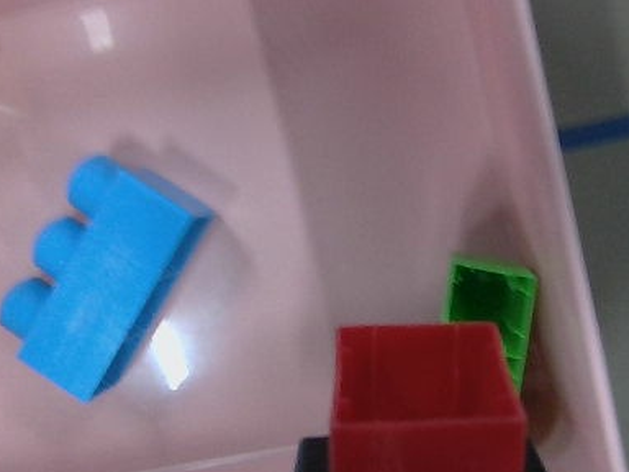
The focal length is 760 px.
(1) Range to the surface at column 261, row 412?
Solution: 35.7 cm
(2) When you look at this photo, can you tell me which of the two, the surface at column 295, row 241 or the red block @ column 425, row 461, is positioned farther away from the camera that took it?
Solution: the surface at column 295, row 241
(3) Is the surface at column 575, row 289 more distant from the camera than 15 cm?
Solution: yes
(4) If I'm looking through this camera, how far away is the surface at column 266, row 71?
Solution: 34.2 cm
(5) depth from camera for the surface at column 36, row 315
Solution: 33.7 cm
(6) Need depth of the surface at column 531, row 274 from the camera.
Solution: 28.8 cm
(7) please estimate depth for the surface at column 600, row 87
Solution: 32.3 cm
